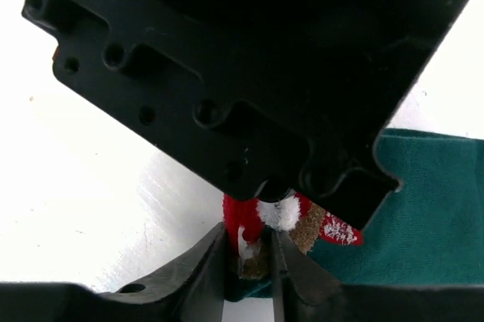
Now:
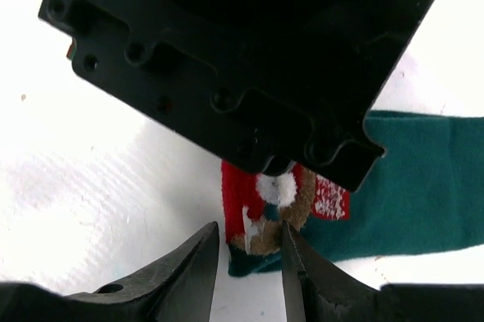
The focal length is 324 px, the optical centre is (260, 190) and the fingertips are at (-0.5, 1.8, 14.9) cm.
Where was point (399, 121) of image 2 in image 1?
[421, 141]
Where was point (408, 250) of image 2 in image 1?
[428, 282]
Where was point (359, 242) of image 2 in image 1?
[372, 271]
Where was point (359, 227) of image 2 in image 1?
[373, 255]
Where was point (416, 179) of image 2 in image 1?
[438, 205]
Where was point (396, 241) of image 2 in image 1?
[415, 272]
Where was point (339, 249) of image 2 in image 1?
[350, 277]
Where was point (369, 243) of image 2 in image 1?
[383, 272]
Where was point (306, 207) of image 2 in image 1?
[314, 229]
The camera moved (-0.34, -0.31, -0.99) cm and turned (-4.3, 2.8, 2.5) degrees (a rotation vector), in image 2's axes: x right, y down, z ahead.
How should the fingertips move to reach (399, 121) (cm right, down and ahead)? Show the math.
Same point in image 1: (421, 141)
Lens distortion: small
Without the rotation = (421, 141) rotated by (4.3, -2.8, -2.5) degrees = (401, 111)
Parallax in y = 111 - 121 = -10 px
Pixels from centre = 111 - 190 = -79 px
Depth = (focal length * move down - pixels from centre * move ahead) / parallax = (324 * (-0.31) - (-79) * (-0.99)) / (-10) = (-100.44 - 78.21) / (-10) = -178.65 / (-10) = 17.9 cm
Right of the camera = (x - centre x) * depth / focal length = (399 - 260) * 17.9 / 324 = 7.7 cm
Down from the camera = (y - centre y) * depth / focal length = (121 - 190) * 17.9 / 324 = -3.8 cm
From the fingertips = (right, down, depth) - fingertips = (7.7, -3.8, 17.9) - (-0.5, 1.8, 14.9) = (8.2, -5.6, 3.0) cm
Between the fingers? no
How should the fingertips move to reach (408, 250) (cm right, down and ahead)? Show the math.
Same point in image 1: (428, 282)
Lens distortion: small
Without the rotation = (428, 282) rotated by (4.3, -2.8, -2.5) degrees = (409, 248)
Parallax in y = 248 - 250 = -2 px, too small to triangulate
Depth ≈ 18.8 cm
Right of the camera = (x - centre x) * depth / focal length = (408 - 260) * 18.8 / 324 = 8.6 cm
Down from the camera = (y - centre y) * depth / focal length = (250 - 190) * 18.8 / 324 = 3.5 cm
From the fingertips = (right, down, depth) - fingertips = (8.6, 3.5, 18.8) - (-0.5, 1.8, 14.9) = (9.1, 1.7, 3.9) cm
Between the fingers? no
